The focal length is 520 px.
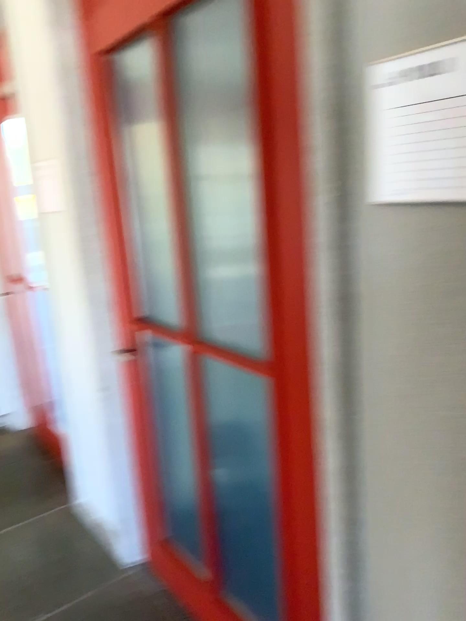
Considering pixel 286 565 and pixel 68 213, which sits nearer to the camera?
pixel 286 565

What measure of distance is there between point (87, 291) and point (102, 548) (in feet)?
3.85

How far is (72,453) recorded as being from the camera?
270cm

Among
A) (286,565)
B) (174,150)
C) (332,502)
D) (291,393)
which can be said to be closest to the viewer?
(332,502)

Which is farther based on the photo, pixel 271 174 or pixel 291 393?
pixel 291 393

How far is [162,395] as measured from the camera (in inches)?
87.6

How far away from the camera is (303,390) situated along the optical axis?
3.88 ft

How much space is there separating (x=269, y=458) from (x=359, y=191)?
782 millimetres

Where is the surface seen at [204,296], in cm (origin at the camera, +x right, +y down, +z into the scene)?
(-11, -3, 210)

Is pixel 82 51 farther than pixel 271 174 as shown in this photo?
Yes

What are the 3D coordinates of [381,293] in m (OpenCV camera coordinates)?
(0.25, -0.02, 0.88)

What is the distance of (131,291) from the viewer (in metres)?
1.88

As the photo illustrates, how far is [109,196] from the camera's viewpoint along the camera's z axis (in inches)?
72.1

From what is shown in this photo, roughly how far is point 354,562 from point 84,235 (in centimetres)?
146

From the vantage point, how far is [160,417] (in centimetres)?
228

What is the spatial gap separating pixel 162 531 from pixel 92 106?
1.63 metres

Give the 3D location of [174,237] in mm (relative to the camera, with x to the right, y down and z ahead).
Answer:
(-185, -213, 1670)

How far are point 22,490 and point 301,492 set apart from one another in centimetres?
215

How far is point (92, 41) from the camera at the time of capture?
174 cm

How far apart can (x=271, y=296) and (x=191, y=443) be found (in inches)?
41.0

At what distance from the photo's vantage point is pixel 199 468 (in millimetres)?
2080

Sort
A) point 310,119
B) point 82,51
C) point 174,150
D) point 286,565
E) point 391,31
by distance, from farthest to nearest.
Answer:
point 82,51
point 174,150
point 286,565
point 310,119
point 391,31

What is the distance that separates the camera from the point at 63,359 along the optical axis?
2.51 m
